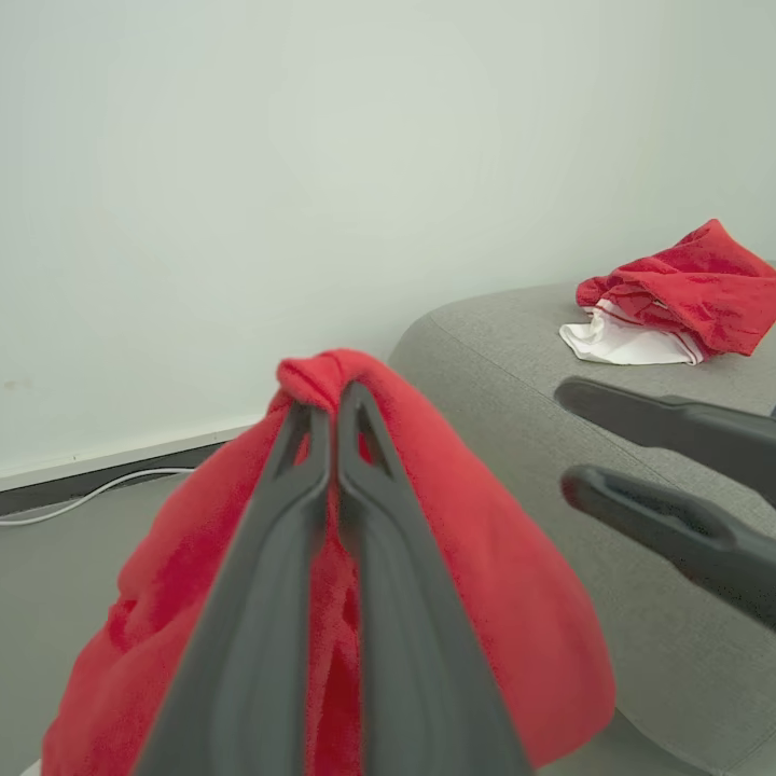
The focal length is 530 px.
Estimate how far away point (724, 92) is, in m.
0.864
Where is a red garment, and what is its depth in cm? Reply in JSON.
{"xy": [705, 289], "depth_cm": 47.0}
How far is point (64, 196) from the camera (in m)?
0.504
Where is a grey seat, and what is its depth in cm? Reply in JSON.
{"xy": [724, 693], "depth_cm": 35.8}
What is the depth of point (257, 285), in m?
0.657
